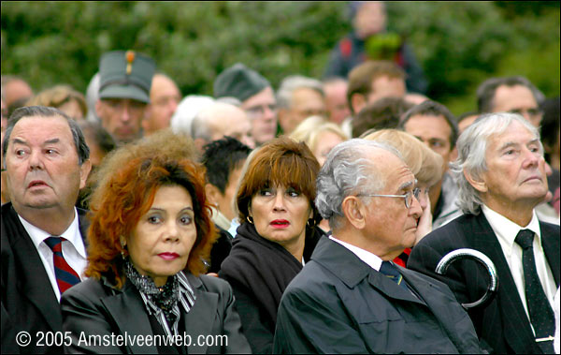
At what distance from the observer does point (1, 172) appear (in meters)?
11.8

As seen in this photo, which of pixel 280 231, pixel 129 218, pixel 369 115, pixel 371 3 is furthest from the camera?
pixel 371 3

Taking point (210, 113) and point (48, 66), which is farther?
point (48, 66)

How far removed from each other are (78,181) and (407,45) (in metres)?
13.4

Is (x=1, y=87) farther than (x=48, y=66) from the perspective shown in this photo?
No

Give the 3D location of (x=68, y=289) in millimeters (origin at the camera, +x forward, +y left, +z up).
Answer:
(8531, 1038, -550)

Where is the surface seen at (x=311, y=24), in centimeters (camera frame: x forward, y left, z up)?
(2547, -46, 223)

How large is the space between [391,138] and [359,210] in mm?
2807

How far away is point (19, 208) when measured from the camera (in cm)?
989

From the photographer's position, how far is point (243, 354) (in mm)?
8664

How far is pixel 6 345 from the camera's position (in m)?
8.73

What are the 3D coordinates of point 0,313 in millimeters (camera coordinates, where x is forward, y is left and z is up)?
(8734, 1406, -680)

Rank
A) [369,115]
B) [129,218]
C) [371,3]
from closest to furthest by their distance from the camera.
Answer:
[129,218] < [369,115] < [371,3]

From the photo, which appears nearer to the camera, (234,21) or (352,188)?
(352,188)

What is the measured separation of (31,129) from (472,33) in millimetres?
18342

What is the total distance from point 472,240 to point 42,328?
3.07 metres

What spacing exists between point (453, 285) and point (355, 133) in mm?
4193

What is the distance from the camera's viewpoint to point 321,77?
2500 centimetres

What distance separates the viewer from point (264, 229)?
10.4m

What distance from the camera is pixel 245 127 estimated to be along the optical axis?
1539 cm

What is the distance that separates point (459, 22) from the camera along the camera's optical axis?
27.4 metres

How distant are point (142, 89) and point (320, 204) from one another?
7316 mm

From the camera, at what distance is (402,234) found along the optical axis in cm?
927
